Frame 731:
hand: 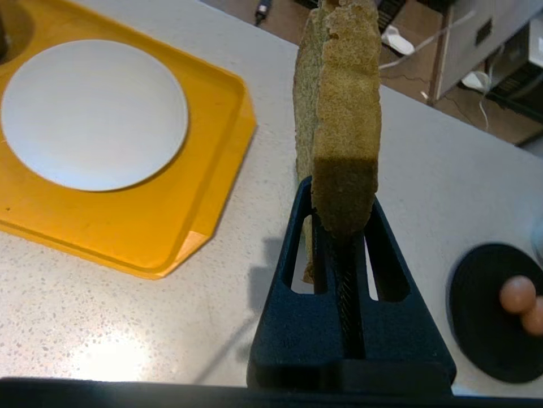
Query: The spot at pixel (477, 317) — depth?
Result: 503 mm.
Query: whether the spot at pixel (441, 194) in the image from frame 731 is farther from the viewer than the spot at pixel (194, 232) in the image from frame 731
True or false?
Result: true
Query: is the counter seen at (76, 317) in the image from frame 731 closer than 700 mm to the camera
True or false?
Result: true
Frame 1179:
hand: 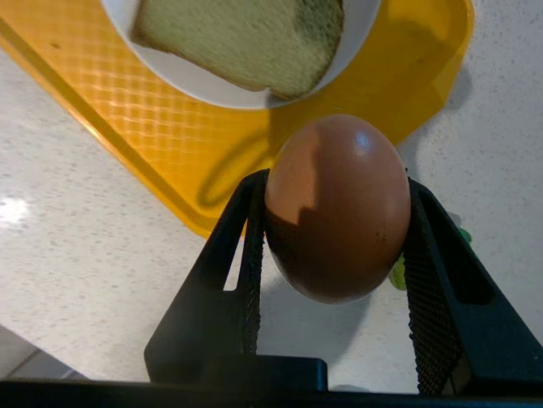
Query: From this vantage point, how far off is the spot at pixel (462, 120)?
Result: Roughly 324 mm from the viewpoint.
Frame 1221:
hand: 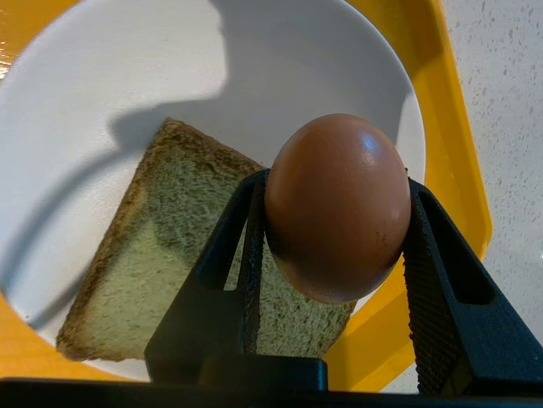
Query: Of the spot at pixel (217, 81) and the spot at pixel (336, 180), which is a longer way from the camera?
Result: That's the spot at pixel (217, 81).
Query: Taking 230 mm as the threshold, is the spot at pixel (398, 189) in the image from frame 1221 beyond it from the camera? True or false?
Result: false
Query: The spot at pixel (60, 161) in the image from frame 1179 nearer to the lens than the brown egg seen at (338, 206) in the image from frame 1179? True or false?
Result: false
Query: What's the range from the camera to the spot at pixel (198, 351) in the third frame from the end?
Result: The spot at pixel (198, 351) in the third frame from the end sits about 423 mm away.
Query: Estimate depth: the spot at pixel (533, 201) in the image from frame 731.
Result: It's about 596 mm away.
